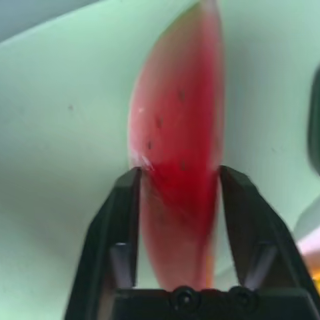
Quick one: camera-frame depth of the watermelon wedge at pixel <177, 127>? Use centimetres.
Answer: 11.3 centimetres from the camera.
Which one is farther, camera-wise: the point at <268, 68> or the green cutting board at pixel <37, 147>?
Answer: The point at <268, 68>, by depth.
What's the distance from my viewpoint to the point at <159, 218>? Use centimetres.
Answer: 12.3 centimetres or so.
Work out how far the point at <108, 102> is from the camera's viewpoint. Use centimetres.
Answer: 12.7 centimetres from the camera.
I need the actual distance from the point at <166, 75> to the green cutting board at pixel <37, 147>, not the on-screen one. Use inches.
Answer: approx 2.6 inches
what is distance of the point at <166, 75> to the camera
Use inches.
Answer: The depth is 4.6 inches.
